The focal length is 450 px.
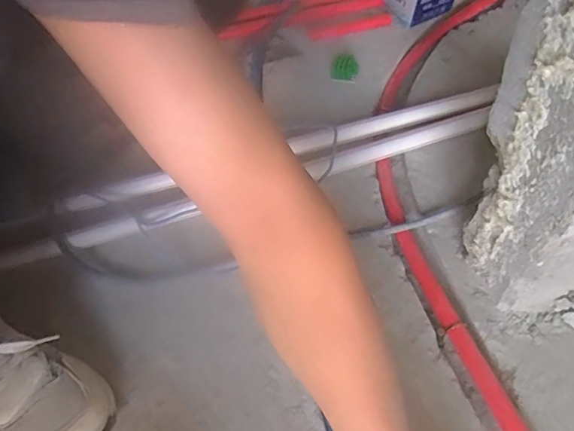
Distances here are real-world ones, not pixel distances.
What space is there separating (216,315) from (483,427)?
294mm

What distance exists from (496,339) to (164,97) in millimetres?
397

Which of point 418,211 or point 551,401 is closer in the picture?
point 551,401

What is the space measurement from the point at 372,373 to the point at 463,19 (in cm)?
75.0

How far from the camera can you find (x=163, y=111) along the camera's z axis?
0.863ft

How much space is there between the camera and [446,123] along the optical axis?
2.097 ft

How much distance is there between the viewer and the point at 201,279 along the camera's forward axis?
54.1 centimetres

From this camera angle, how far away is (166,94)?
0.257m

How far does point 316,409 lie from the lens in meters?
0.436

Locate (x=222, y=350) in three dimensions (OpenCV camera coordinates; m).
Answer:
(-0.069, 0.145, 0.490)

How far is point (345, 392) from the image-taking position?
0.314 metres

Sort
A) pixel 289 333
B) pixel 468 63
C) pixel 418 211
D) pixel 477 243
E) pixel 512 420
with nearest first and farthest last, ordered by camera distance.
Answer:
1. pixel 289 333
2. pixel 512 420
3. pixel 477 243
4. pixel 418 211
5. pixel 468 63

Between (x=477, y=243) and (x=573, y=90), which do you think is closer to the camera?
(x=573, y=90)

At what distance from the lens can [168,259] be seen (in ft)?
1.834

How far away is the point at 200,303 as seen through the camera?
1.725 feet

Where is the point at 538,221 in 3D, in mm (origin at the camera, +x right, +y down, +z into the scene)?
(199, 5, 348)

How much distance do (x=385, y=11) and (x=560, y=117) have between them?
62.7cm

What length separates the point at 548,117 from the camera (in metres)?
0.303

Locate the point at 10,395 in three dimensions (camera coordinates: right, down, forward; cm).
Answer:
(-24.9, 16.2, 42.2)

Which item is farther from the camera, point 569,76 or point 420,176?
point 420,176

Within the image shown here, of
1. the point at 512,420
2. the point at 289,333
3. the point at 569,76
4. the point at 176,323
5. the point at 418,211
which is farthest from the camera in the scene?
the point at 418,211

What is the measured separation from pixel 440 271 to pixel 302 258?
0.273 m

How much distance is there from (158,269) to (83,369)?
13.6 cm
